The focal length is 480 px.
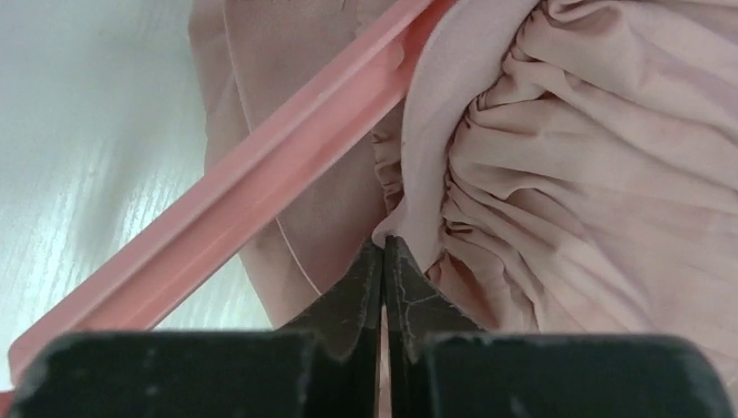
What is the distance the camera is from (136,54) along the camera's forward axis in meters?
0.18

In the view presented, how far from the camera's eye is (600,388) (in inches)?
1.25

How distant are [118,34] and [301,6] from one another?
0.242ft

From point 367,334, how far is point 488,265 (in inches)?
4.50

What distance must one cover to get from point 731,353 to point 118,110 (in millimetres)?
284

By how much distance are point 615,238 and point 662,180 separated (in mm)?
30

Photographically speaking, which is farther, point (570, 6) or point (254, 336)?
point (570, 6)

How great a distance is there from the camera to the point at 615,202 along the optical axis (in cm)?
18.8

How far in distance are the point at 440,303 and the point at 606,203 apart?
0.415ft

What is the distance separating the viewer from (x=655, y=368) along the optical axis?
1.27 inches

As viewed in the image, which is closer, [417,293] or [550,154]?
[417,293]

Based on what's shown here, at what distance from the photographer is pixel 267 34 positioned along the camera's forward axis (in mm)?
163

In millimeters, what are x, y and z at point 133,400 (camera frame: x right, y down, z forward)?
(-16, 13, 33)

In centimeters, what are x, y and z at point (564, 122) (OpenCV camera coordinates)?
(7.2, -3.2, 17.2)

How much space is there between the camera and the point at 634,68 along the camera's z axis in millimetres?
161

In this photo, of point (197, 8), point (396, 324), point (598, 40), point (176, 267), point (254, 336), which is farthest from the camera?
point (197, 8)

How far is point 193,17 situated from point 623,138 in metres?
0.17

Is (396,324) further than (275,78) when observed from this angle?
No

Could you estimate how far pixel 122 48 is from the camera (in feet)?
0.59

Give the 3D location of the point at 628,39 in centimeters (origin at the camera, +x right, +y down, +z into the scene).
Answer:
(8.9, -5.8, 15.8)

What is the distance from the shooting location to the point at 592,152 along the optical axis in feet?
0.58

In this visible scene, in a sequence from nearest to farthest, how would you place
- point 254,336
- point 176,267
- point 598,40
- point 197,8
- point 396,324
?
1. point 254,336
2. point 396,324
3. point 176,267
4. point 598,40
5. point 197,8

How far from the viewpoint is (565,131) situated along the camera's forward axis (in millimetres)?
173
